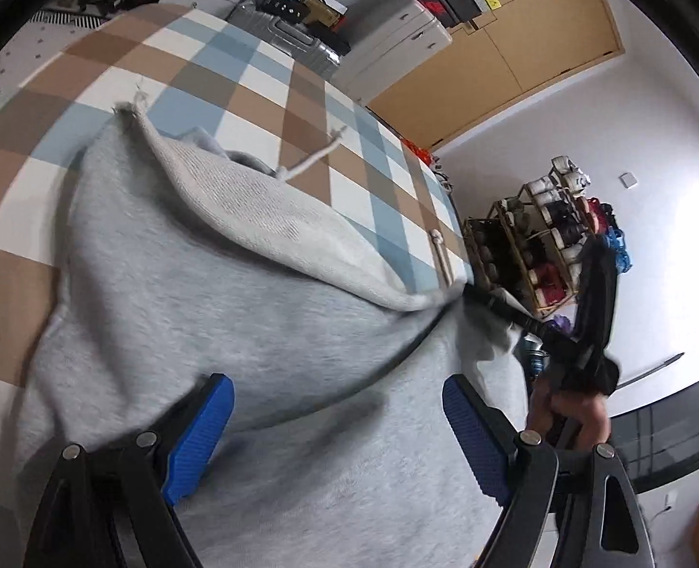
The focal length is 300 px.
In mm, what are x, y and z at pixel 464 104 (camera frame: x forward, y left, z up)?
(1628, -783, 1213)

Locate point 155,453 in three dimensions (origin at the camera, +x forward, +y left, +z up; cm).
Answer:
(5.7, 5.2, -4.5)

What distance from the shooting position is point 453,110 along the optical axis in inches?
65.93

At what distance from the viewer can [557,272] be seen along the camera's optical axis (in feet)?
4.09

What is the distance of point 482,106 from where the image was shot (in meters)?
1.62

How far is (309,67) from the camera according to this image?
3.181ft

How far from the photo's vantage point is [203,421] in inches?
3.11

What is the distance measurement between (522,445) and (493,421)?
0.047ft

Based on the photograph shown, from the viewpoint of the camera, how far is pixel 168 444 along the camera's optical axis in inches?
2.41

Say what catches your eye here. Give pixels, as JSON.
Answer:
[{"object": "large grey garment", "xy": [251, 307]}, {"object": "wooden wardrobe", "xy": [505, 57]}, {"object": "shoe rack", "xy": [554, 239]}]

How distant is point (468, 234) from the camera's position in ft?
5.33

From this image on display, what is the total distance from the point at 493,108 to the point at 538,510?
223.8cm

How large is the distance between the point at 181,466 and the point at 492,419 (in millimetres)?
93

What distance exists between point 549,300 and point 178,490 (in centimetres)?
158.6

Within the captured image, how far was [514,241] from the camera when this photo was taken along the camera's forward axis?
1.41 meters
